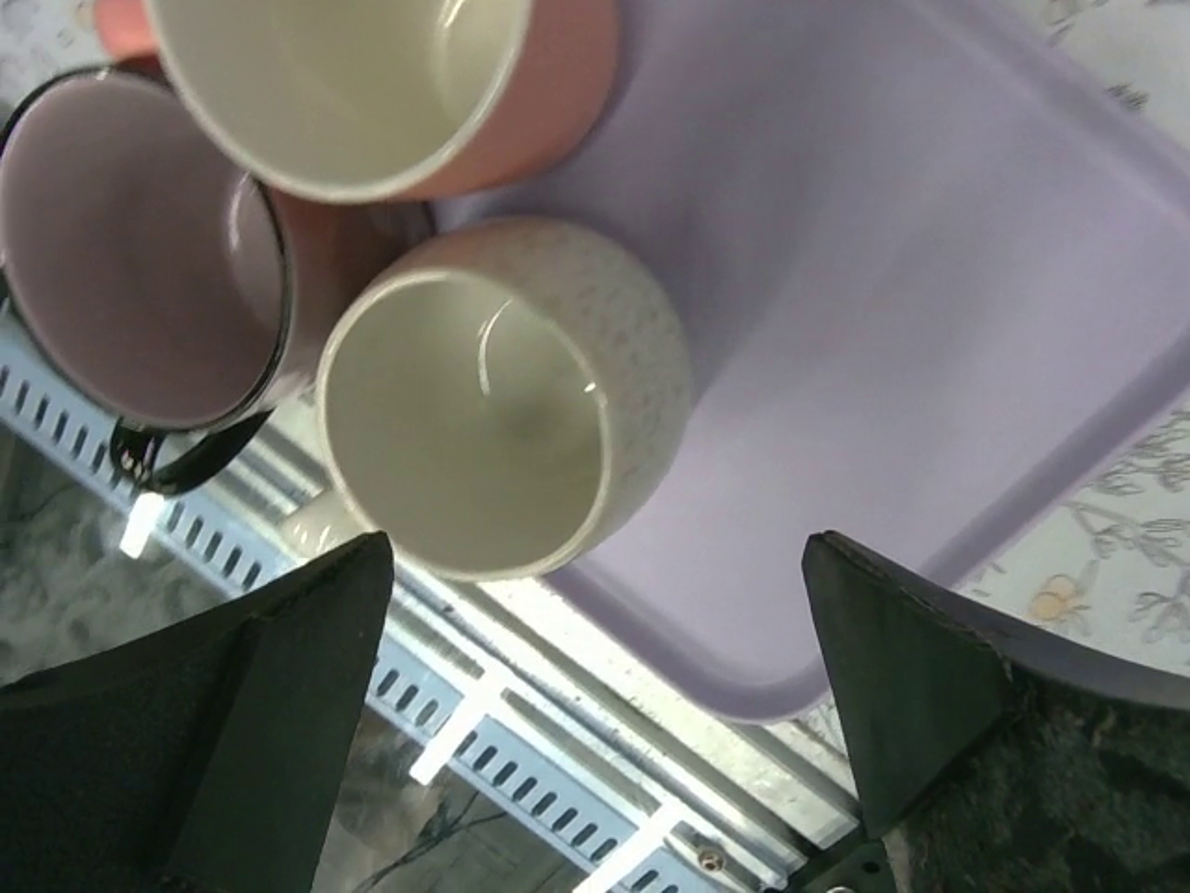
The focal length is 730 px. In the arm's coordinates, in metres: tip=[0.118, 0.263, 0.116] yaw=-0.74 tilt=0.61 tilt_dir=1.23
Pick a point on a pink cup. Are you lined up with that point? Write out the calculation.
Pink cup: pixel (382, 84)
Where the gripper would land if lowered vertically: (627, 501)
Offset right in the image ≈ -0.069 m
Offset up in the image ≈ 0.096 m
Image right, in the arm's axes = (cos(yaw), sin(yaw)) = (cos(-0.74), sin(-0.74)) = (0.738, -0.674)
Image up, in the arm's axes = (-sin(yaw), cos(yaw)) = (0.674, 0.738)
Move = offset right × image right + offset up × image up = -0.069 × (0.738, -0.674) + 0.096 × (0.674, 0.738) = (0.014, 0.117) m
New position = tip + move = (0.118, 0.263) + (0.014, 0.117) = (0.132, 0.380) m
Distance to move = √(0.014² + 0.117²) = 0.118 m
Lined up (within 0.02 m)? 0.118 ≥ 0.02, so no
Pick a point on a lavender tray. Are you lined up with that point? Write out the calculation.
Lavender tray: pixel (891, 279)
Where the gripper would land if lowered vertically: (627, 501)
Offset right in the image ≈ 0.061 m
Offset up in the image ≈ 0.046 m
Image right, in the arm's axes = (cos(yaw), sin(yaw)) = (cos(-0.74), sin(-0.74)) = (0.738, -0.674)
Image up, in the arm's axes = (-sin(yaw), cos(yaw)) = (0.674, 0.738)
Move = offset right × image right + offset up × image up = 0.061 × (0.738, -0.674) + 0.046 × (0.674, 0.738) = (0.076, -0.007) m
New position = tip + move = (0.118, 0.263) + (0.076, -0.007) = (0.194, 0.256) m
Distance to move = √(0.076² + (-0.007)²) = 0.076 m
Lined up (within 0.02 m)? 0.076 ≥ 0.02, so no
